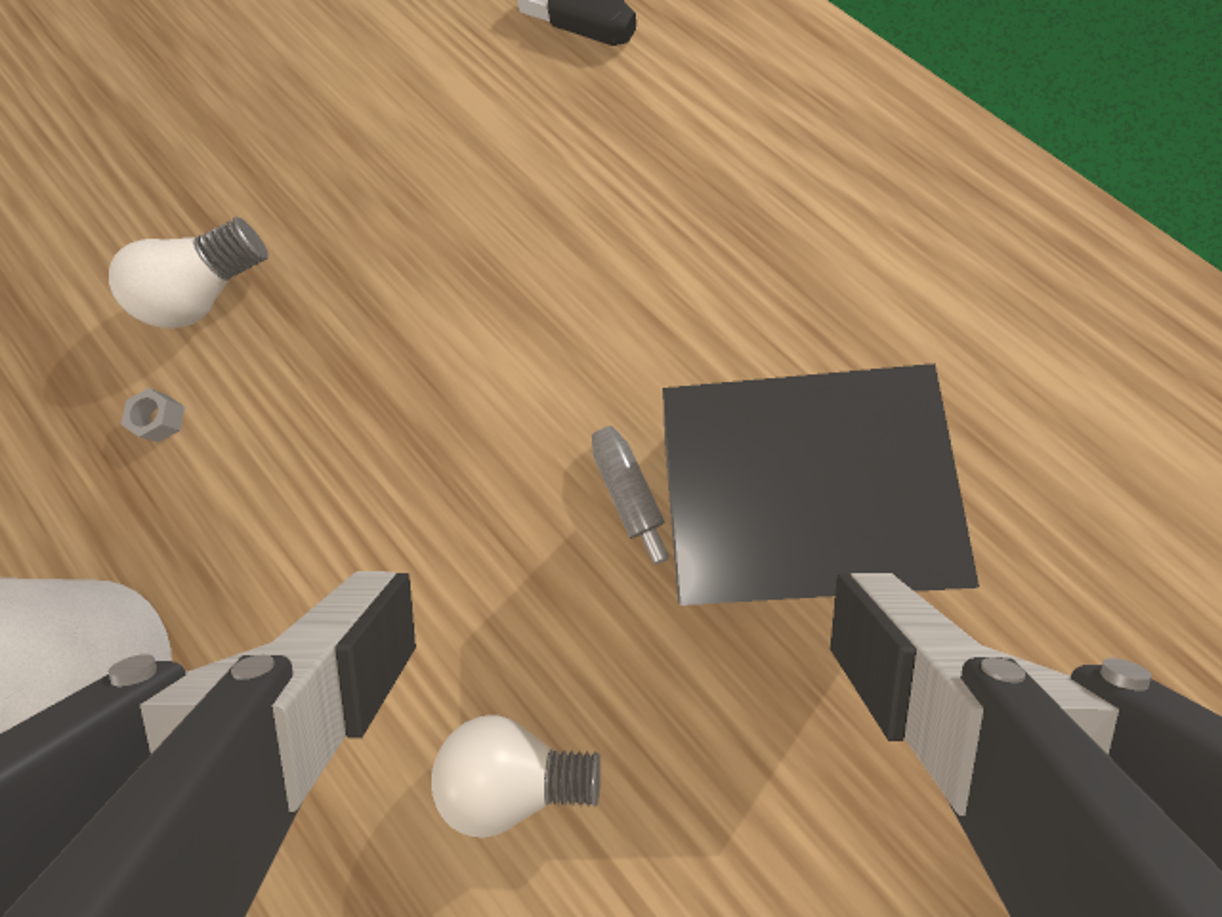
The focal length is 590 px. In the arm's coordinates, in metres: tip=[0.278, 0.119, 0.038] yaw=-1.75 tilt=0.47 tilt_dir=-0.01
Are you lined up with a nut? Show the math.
Nut: at (144, 413)
Spot straight below the gripper: (642, 602)
Error right in the image ≈ -0.184 m
Error up in the image ≈ 0.068 m
Image right, in the arm's axes = (cos(yaw), sin(yaw)) = (cos(-1.75), sin(-1.75)) = (-0.178, -0.984)
Image up, in the arm's axes = (-sin(yaw), cos(yaw)) = (0.984, -0.178)
Move = error right · image right + error up · image up = -0.184 · (-0.178, -0.984) + 0.068 · (0.984, -0.178) = (0.100, 0.169) m
Target = tip + move = (0.278, 0.119) + (0.100, 0.169) = (0.378, 0.288) m
Distance to move = √(0.100² + 0.169²) = 0.196 m
Lined up (within 0.02 m)? 0.196 ≥ 0.02, so no
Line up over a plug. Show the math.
Plug: at (629, 490)
Spot straight below the gripper: (642, 602)
Error right in the image ≈ -0.003 m
Error up in the image ≈ 0.034 m
Image right, in the arm's axes = (cos(yaw), sin(yaw)) = (cos(-1.75), sin(-1.75)) = (-0.178, -0.984)
Image up, in the arm's axes = (-sin(yaw), cos(yaw)) = (0.984, -0.178)
Move = error right · image right + error up · image up = -0.003 · (-0.178, -0.984) + 0.034 · (0.984, -0.178) = (0.034, -0.003) m
Target = tip + move = (0.278, 0.119) + (0.034, -0.003) = (0.312, 0.116) m
Distance to move = √(0.034² + (-0.003)²) = 0.034 m
Lined up already (within 0.02 m)? 0.034 ≥ 0.02, so no
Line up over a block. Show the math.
Block: at (814, 486)
Spot straight below the gripper: (642, 602)
Error right in the image ≈ 0.044 m
Error up in the image ≈ 0.028 m
Image right, in the arm's axes = (cos(yaw), sin(yaw)) = (cos(-1.75), sin(-1.75)) = (-0.178, -0.984)
Image up, in the arm's axes = (-sin(yaw), cos(yaw)) = (0.984, -0.178)
Move = error right · image right + error up · image up = 0.044 · (-0.178, -0.984) + 0.028 · (0.984, -0.178) = (0.020, -0.048) m
Target = tip + move = (0.278, 0.119) + (0.020, -0.048) = (0.298, 0.071) m
Distance to move = √(0.020² + (-0.048)²) = 0.052 m
Lined up already (within 0.02 m)? 0.052 ≥ 0.02, so no
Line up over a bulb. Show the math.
Bulb: at (506, 776)
Spot straight below the gripper: (642, 602)
Error right in the image ≈ -0.036 m
Error up in the image ≈ -0.044 m
Image right, in the arm's axes = (cos(yaw), sin(yaw)) = (cos(-1.75), sin(-1.75)) = (-0.178, -0.984)
Image up, in the arm's axes = (-sin(yaw), cos(yaw)) = (0.984, -0.178)
Move = error right · image right + error up · image up = -0.036 · (-0.178, -0.984) + (-0.044) · (0.984, -0.178) = (-0.037, 0.043) m
Target = tip + move = (0.278, 0.119) + (-0.037, 0.043) = (0.241, 0.162) m
Distance to move = √((-0.037)² + 0.043²) = 0.057 m
Lined up already (within 0.02 m)? 0.057 ≥ 0.02, so no
